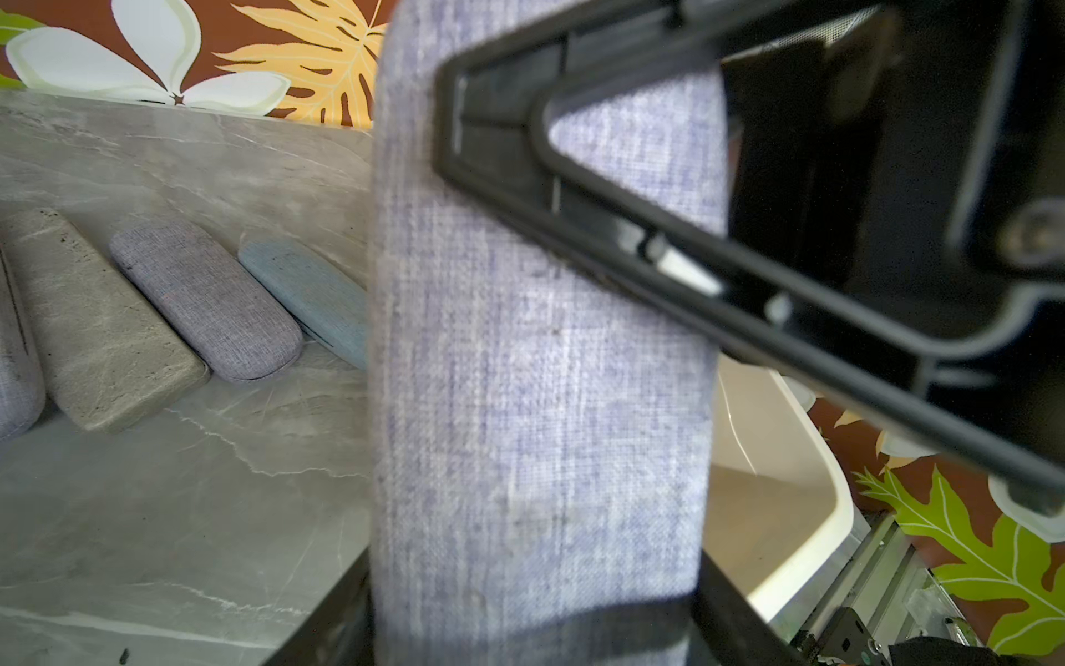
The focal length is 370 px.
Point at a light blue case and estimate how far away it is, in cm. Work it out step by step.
Pixel: (316, 292)
Opposite edges: (295, 317), (333, 267)
Size in pixels = √((333 - 295)² + (317 - 267)²) = 63 px
Physical size ≈ 5.7 cm
Distance from the camera = focal length · physical size / size in pixels = 370 · 5.7 / 63 = 33.5 cm
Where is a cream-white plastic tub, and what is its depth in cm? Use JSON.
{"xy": [778, 503], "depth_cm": 26.7}
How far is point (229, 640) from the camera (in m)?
0.224
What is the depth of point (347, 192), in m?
0.442
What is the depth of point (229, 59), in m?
0.421
